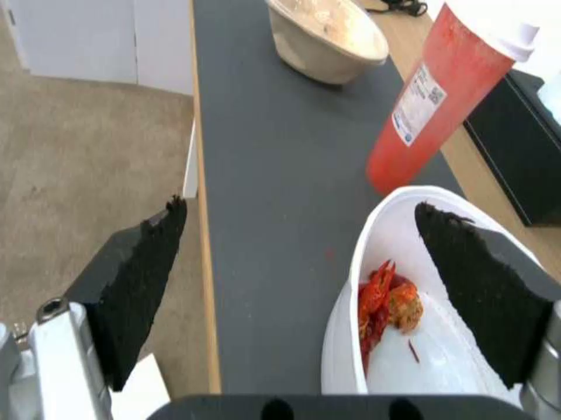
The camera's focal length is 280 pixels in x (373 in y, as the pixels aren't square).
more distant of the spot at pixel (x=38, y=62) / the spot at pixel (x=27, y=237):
The spot at pixel (x=38, y=62)
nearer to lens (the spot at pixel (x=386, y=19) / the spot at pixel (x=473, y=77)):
The spot at pixel (x=473, y=77)
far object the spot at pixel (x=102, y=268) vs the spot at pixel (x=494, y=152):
The spot at pixel (x=494, y=152)
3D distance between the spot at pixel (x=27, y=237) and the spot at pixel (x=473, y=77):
1179 mm
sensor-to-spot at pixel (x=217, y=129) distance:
336 mm
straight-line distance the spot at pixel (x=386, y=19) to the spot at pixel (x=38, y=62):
1344 mm
